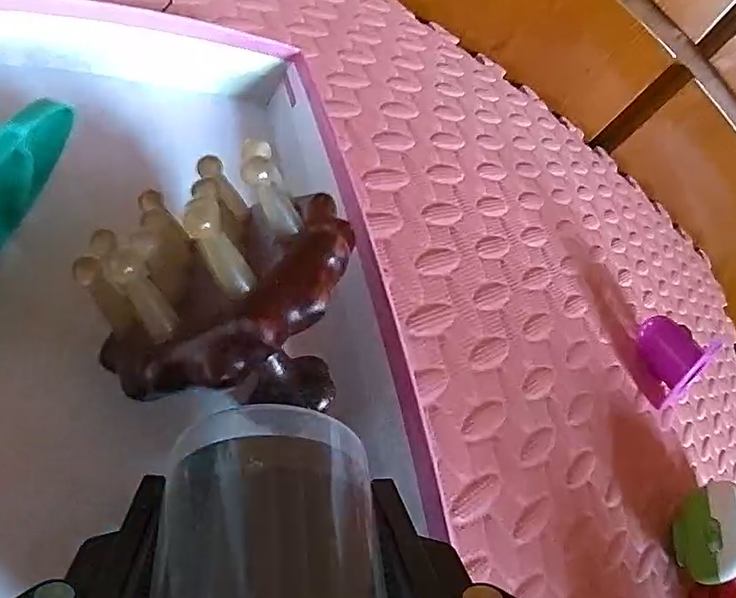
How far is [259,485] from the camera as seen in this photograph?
88mm

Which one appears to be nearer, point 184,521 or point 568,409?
point 184,521

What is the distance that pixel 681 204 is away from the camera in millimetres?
490

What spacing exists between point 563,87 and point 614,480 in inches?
12.91

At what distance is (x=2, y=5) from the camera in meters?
0.136

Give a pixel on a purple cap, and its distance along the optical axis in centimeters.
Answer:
(673, 354), 27.8 centimeters

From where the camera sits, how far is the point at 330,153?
178 mm

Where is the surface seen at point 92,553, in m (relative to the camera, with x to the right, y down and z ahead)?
(-0.044, 0.042, 0.074)

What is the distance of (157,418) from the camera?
12.7cm

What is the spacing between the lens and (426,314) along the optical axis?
210mm

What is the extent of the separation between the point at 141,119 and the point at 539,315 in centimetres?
19.6

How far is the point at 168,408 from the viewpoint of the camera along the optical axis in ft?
0.426

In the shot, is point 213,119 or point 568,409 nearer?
point 213,119

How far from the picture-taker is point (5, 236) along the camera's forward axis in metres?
0.123

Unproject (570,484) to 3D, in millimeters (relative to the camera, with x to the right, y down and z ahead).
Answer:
(89, 76, 214)

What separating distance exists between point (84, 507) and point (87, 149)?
11.2cm

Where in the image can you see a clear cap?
(271, 546)

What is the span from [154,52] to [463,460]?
7.24 inches

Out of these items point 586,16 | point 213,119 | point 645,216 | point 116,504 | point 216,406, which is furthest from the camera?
point 645,216
